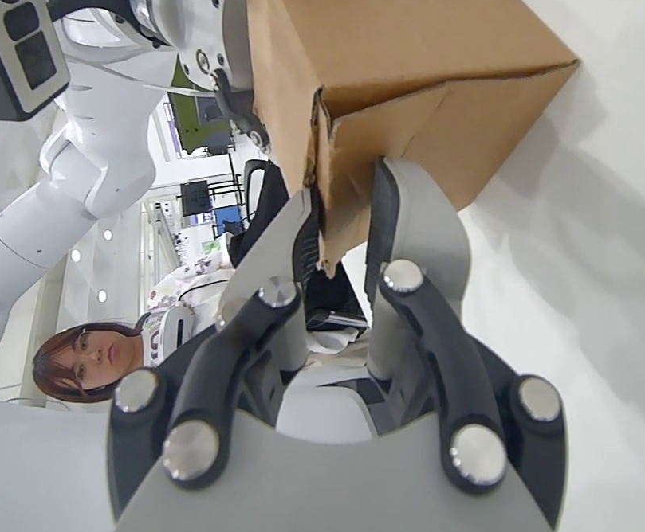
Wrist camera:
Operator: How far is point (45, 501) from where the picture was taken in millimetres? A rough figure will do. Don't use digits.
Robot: three hundred eighty-six millimetres
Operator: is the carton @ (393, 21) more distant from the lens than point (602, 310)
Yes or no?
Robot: no
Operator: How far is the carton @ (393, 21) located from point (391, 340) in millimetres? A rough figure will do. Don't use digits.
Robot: eighty-one millimetres
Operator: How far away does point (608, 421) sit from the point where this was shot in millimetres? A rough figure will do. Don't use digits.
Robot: one hundred thirty-two millimetres
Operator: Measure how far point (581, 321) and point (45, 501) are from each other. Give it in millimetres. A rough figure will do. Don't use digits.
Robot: four hundred seventy millimetres
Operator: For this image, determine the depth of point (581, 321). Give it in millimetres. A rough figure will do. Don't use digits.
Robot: one hundred twenty-nine millimetres
